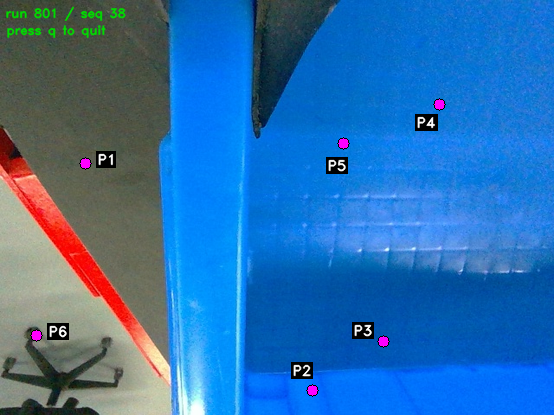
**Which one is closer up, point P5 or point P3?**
point P5

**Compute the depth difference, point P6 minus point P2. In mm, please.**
1869

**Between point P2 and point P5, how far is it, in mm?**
179

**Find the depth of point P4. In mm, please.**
215

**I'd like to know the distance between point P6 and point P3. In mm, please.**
2509

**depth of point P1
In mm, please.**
381

